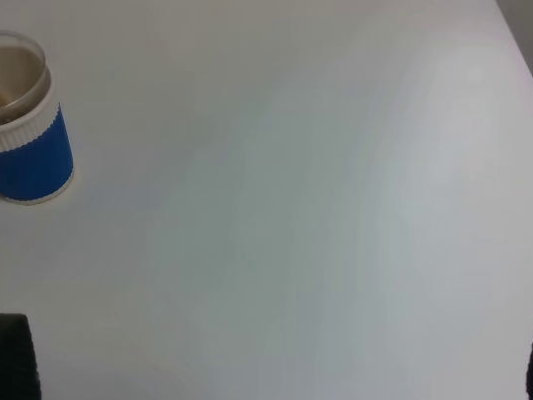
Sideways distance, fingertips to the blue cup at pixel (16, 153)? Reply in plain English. In the left-right direction, the blue cup at pixel (16, 153) is displaced from the claw by 15.8 cm to the left.
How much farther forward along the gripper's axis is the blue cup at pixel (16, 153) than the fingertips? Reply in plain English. The blue cup at pixel (16, 153) lies ahead of the gripper tips, along the gripper axis, by 25.4 cm.
